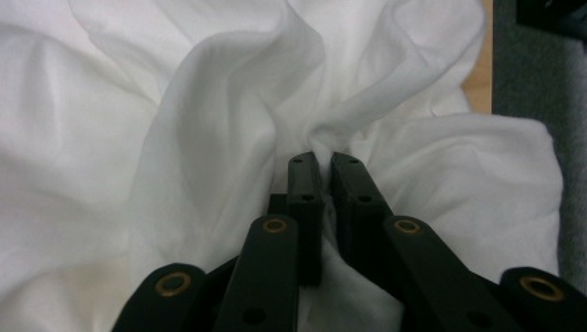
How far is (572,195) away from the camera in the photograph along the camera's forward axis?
2.725 ft

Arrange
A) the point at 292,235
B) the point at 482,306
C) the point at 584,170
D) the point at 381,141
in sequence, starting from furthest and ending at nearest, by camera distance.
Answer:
the point at 584,170, the point at 381,141, the point at 292,235, the point at 482,306

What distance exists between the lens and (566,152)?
864mm

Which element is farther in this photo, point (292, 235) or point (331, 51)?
point (331, 51)

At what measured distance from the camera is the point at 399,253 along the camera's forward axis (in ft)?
0.202

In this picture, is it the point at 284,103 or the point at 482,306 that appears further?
the point at 284,103

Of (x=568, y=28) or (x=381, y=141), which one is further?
(x=568, y=28)

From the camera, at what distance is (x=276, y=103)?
12.8 centimetres

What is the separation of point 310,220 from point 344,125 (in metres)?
0.050

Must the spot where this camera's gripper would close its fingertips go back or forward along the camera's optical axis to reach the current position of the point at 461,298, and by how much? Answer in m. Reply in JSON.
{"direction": "back", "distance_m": 0.062}

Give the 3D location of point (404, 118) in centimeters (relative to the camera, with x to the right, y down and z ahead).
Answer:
(4.5, -1.9, 12.1)

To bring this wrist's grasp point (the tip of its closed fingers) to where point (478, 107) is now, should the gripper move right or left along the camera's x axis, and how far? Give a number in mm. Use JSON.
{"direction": "right", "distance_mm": 65}

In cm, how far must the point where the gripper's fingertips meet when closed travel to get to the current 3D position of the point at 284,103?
3.9

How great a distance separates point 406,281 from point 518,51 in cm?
120.0

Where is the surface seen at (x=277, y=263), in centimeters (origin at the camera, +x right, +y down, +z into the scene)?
(-0.3, 2.0, 6.1)

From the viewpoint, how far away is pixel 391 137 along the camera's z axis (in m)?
0.117

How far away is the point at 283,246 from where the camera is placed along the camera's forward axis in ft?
0.215

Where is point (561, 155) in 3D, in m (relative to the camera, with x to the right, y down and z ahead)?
(0.773, -0.029, 0.861)

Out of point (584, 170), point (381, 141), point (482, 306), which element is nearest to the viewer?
point (482, 306)

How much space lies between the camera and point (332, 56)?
13.6 cm

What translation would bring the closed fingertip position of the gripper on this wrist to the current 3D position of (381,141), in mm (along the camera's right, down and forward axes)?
(26, -16, 5)

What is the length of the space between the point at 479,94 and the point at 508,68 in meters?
1.042

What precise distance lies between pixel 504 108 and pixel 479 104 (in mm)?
960

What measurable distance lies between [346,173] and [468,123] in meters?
0.058

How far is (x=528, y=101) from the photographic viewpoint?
90.2cm

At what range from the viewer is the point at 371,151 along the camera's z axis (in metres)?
0.117
